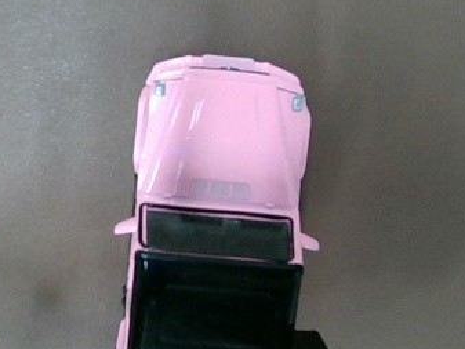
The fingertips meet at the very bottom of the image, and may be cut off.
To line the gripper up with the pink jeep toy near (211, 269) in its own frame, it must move three centimetres up.
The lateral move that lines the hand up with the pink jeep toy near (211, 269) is two centimetres to the right.
